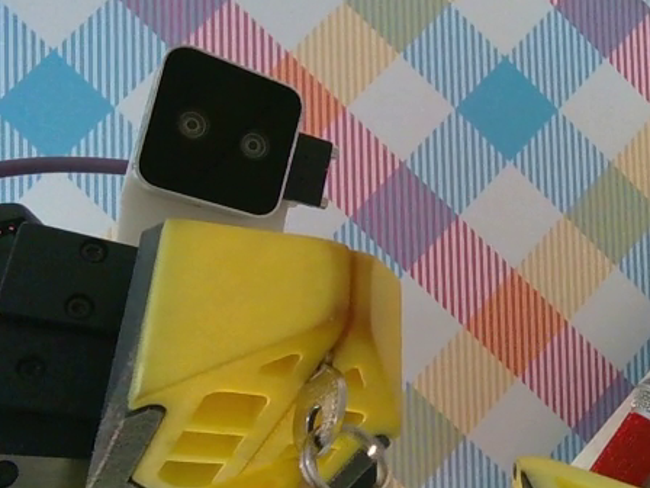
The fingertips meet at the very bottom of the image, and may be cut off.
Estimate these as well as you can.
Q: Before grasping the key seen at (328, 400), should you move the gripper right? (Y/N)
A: N.
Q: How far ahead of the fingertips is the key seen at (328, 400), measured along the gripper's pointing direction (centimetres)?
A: Approx. 0.8 centimetres.
